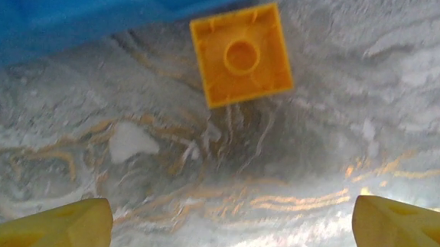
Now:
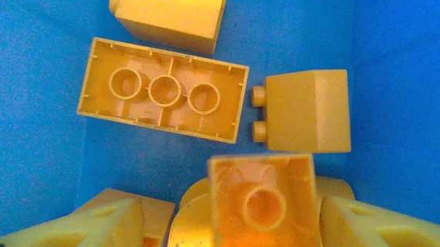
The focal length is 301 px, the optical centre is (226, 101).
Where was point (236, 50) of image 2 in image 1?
out of view
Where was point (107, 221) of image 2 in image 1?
on the gripper
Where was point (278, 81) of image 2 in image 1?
out of view
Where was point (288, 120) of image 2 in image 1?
out of view
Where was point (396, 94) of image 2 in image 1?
out of view
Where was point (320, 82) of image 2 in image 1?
out of view
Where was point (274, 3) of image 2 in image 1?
out of view
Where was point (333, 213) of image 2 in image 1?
on the gripper
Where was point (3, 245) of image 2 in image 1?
on the gripper
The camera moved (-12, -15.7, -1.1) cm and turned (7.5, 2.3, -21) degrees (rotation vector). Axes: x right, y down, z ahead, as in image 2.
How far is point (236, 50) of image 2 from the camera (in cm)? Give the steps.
Same point in image 1: out of view, so can't triangulate
Estimated depth: about 14.6 cm
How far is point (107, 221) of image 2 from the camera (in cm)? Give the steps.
Same point in image 1: it moves with the camera, so can't triangulate
Estimated depth: about 7.4 cm
